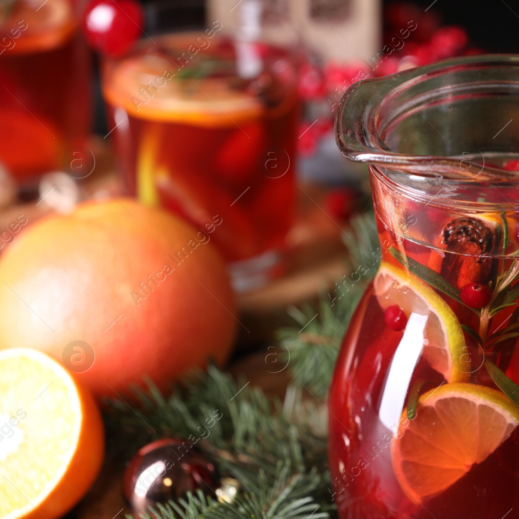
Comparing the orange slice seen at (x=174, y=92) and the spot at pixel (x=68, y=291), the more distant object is the orange slice seen at (x=174, y=92).
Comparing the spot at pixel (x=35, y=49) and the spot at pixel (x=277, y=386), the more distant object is the spot at pixel (x=35, y=49).
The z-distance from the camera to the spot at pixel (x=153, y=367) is 47.8 cm.
